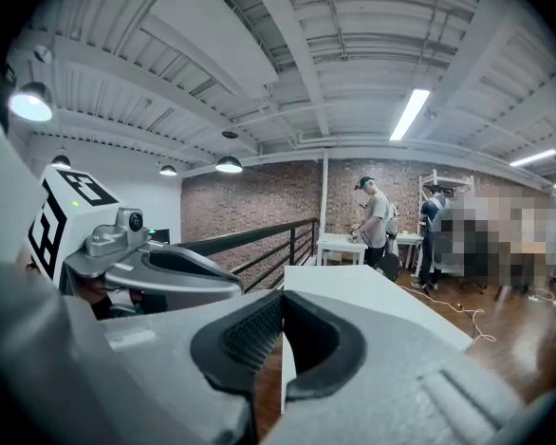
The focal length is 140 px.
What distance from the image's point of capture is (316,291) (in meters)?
0.628

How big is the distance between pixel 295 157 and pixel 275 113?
1441 mm

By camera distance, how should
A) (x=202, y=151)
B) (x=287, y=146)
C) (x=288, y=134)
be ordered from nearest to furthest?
(x=288, y=134), (x=287, y=146), (x=202, y=151)

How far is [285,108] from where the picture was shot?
2147 mm

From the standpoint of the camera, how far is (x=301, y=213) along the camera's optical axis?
3331mm

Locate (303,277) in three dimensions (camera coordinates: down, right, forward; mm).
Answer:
(313, 141, 780)

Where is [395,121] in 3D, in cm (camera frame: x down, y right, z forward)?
(-195.8, 226.2, 194.8)

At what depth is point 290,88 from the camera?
1.676 meters

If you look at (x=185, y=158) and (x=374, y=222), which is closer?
(x=374, y=222)

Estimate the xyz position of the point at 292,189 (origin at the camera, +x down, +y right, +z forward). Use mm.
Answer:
(-796, 350, 3373)

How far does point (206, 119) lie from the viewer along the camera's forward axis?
6.617 ft

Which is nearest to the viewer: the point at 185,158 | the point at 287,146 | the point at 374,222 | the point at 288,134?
the point at 374,222

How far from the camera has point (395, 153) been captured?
241.2 centimetres

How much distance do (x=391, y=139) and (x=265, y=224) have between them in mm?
3243

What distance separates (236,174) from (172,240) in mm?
3878

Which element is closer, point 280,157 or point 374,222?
point 374,222

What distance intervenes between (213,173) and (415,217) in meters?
5.687

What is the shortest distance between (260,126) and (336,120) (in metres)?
1.617

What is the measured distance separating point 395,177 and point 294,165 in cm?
231.7

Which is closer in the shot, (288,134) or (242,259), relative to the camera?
(288,134)

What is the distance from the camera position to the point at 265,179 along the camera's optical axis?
3.651 m

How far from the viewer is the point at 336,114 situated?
2.174 m

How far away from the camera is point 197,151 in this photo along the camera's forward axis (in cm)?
383.2
